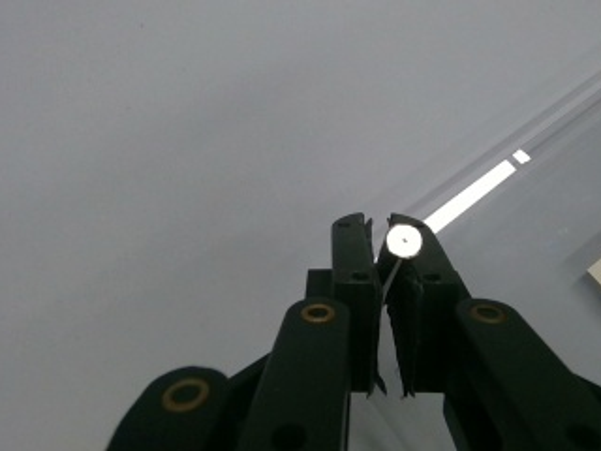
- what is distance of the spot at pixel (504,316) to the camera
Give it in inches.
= 3
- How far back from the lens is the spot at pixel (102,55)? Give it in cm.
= 19
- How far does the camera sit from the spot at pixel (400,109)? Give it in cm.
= 17
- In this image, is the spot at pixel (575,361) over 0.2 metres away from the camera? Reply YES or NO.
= NO
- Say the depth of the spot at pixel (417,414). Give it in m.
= 0.11
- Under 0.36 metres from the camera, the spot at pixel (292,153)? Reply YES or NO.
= YES
